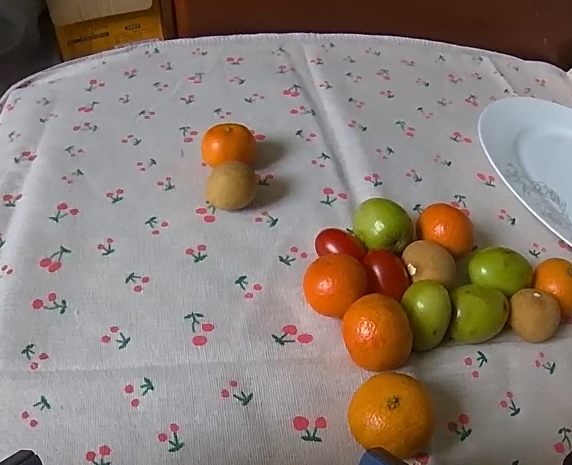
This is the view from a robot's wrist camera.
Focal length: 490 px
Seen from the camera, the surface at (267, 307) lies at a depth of 228 millimetres.
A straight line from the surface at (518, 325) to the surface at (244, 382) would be 136 millimetres long.
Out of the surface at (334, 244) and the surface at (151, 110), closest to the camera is the surface at (334, 244).
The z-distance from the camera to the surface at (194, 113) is 343 millimetres.
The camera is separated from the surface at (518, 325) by 218 millimetres.
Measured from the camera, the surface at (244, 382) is 198 millimetres away.
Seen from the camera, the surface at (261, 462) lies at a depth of 174 millimetres.
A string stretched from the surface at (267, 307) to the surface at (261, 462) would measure 76 millimetres.
